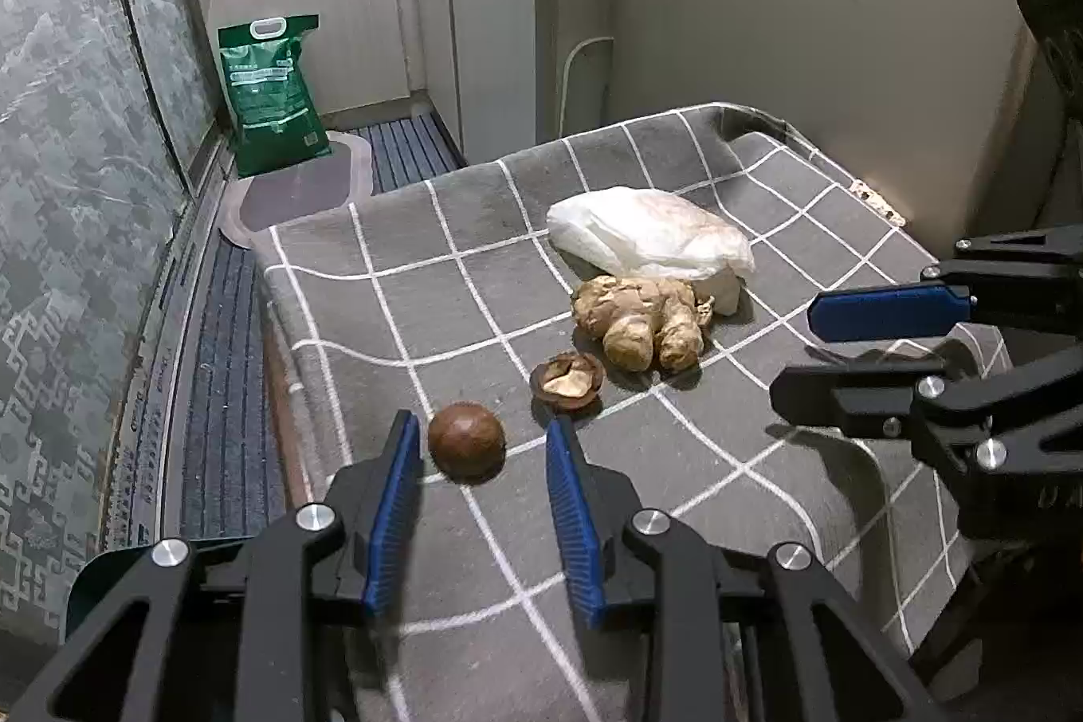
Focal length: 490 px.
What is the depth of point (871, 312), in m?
0.12
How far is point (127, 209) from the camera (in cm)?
62.6
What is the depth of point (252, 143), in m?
1.15
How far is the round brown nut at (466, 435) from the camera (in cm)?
12.7
